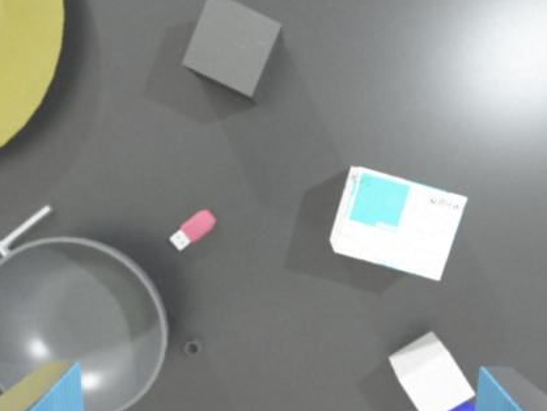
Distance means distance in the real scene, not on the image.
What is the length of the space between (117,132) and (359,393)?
0.286m

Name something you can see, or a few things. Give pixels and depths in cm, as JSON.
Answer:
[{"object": "bowl", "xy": [72, 320], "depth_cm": 38.7}, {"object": "block", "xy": [431, 376], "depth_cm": 33.6}, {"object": "cube", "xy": [234, 47], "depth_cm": 31.7}, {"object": "plug", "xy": [194, 229], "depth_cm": 37.0}, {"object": "hex key", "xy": [22, 229], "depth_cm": 38.1}, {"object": "box", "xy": [395, 223], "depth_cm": 31.8}]

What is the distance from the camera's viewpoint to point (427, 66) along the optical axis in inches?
14.11

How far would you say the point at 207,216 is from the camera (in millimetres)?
369

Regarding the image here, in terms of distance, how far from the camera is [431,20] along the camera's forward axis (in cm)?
35.6

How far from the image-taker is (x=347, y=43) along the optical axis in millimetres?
360

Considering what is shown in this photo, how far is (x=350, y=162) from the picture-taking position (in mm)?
368

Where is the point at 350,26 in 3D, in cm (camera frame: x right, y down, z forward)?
(5.7, -13.1, 35.9)

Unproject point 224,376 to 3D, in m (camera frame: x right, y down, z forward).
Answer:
(-0.041, 0.143, 0.389)

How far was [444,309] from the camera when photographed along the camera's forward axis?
0.373 metres

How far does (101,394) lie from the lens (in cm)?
36.9

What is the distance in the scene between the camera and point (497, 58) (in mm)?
355
